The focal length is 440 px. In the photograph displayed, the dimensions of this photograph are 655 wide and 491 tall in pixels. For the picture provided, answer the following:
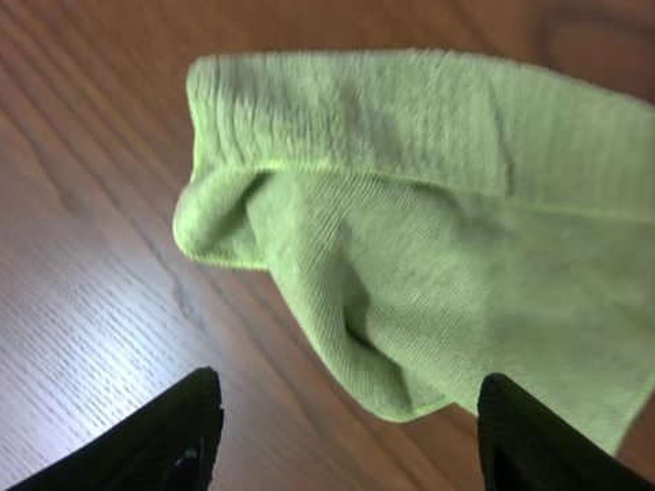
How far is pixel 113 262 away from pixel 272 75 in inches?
5.18

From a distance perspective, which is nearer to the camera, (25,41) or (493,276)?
(493,276)

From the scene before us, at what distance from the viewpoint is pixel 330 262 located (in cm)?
21.9

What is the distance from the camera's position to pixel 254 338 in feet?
0.779

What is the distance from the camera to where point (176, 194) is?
0.241 m

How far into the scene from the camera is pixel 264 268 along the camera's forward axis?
23.5cm

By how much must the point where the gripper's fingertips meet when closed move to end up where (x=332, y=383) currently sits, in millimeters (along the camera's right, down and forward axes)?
(-2, 39, 139)

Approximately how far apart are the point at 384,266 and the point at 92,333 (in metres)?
0.162

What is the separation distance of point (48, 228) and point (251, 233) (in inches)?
4.44

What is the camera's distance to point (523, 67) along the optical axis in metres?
0.227

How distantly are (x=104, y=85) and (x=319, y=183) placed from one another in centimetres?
13.4

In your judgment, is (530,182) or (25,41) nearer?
(530,182)

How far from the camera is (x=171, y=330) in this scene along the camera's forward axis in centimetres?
24.1

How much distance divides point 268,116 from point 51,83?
0.125 meters

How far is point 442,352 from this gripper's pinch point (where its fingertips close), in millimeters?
143

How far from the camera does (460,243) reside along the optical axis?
22.2 centimetres

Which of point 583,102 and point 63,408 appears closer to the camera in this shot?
point 583,102

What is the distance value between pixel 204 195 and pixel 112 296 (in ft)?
0.248

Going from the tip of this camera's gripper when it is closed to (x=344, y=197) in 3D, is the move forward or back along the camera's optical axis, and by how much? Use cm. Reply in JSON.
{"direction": "forward", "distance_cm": 12.2}

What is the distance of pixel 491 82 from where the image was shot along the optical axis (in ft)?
0.740

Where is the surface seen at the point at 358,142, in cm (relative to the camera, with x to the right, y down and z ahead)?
(1.5, -5.0, 21.5)

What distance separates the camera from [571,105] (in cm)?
22.1

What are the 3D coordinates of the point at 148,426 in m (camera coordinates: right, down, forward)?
(-0.027, 0.027, 0.068)

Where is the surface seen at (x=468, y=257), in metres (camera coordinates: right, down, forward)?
(0.072, 0.006, 0.223)

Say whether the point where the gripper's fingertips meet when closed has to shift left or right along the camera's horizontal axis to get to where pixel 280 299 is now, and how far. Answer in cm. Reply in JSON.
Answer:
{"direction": "left", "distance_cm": 2.9}
